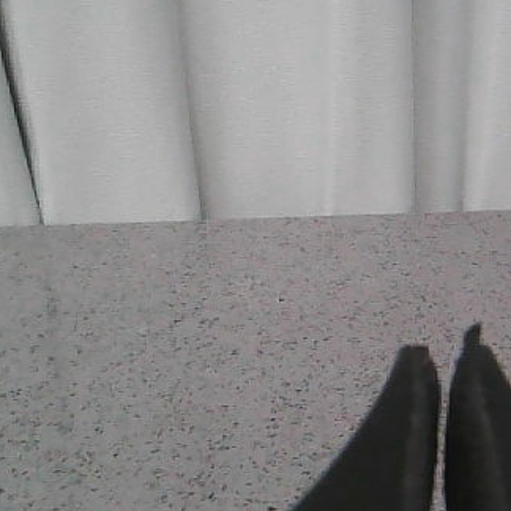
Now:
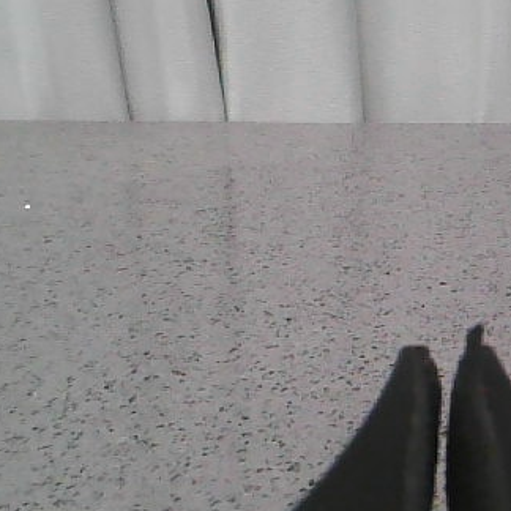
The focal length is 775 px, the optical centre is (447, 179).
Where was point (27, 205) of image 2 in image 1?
out of view
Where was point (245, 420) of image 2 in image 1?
out of view
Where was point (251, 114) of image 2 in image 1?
[68, 216]
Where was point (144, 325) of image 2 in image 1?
out of view
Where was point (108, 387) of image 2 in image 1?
out of view
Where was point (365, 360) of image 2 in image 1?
out of view
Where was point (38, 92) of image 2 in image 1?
out of view
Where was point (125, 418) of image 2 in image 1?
out of view
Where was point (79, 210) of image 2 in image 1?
out of view
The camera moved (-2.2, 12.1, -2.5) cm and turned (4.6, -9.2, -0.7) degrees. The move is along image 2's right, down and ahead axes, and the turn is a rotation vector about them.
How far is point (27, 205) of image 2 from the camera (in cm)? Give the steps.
In image 1: out of view, so can't triangulate
Depth by eye ≈ 44.9 cm
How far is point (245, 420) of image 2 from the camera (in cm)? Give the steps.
In image 1: out of view, so can't triangulate
Depth by eye ≈ 26.9 cm
